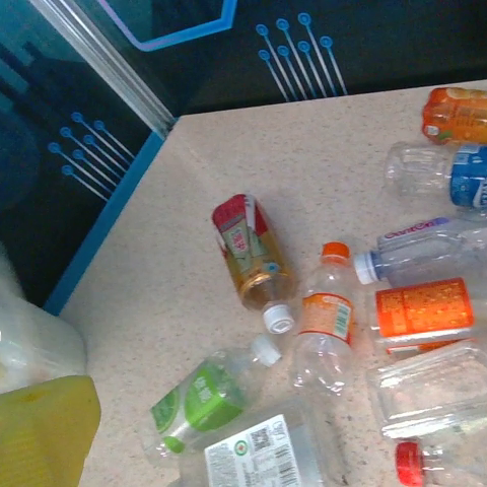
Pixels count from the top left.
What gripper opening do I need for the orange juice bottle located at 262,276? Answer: 6.1 centimetres
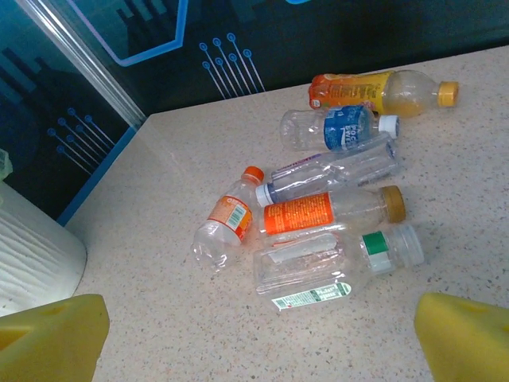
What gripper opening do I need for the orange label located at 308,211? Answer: 3.4 centimetres
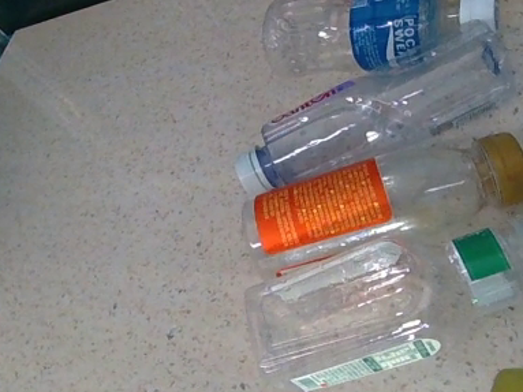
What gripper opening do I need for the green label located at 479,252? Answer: 1.9 centimetres
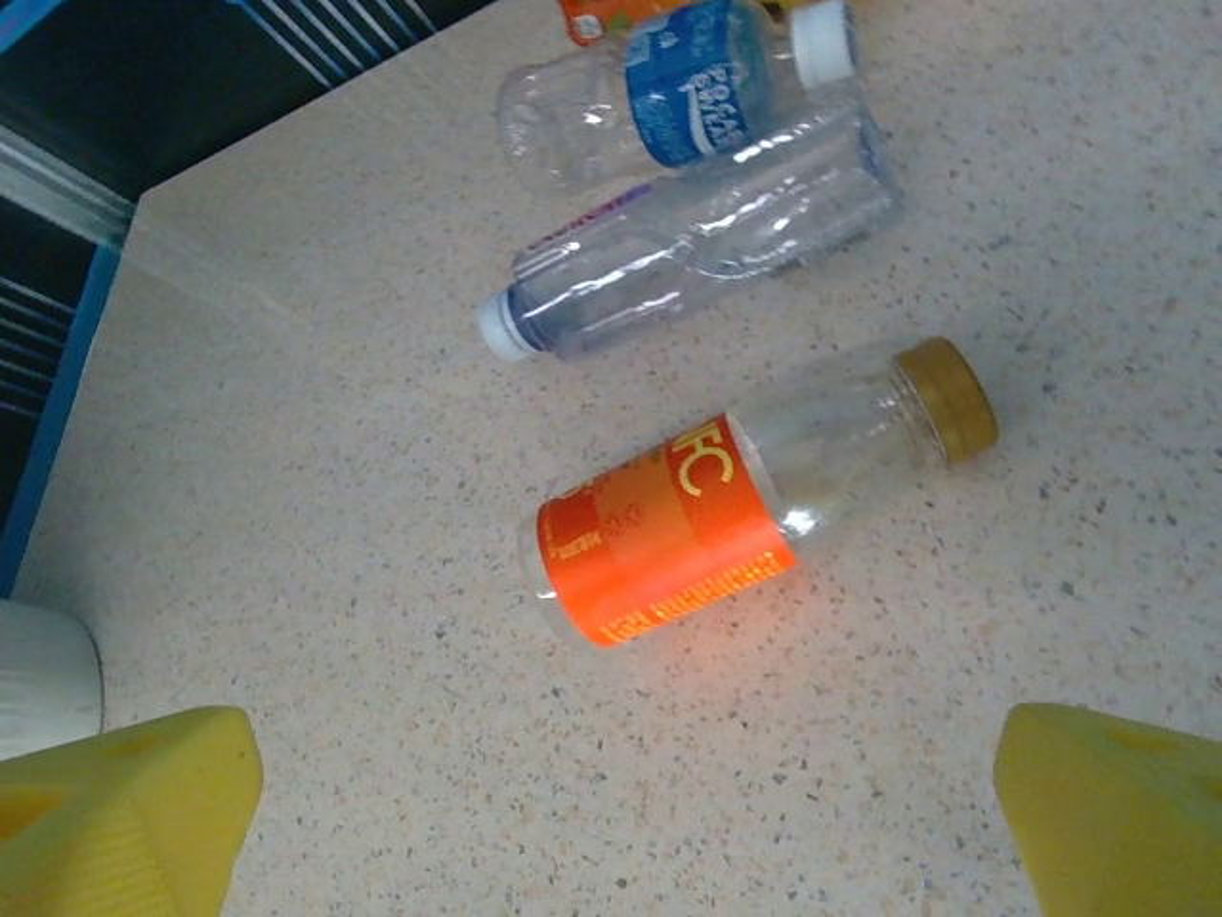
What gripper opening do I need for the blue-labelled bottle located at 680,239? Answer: 5.2 centimetres
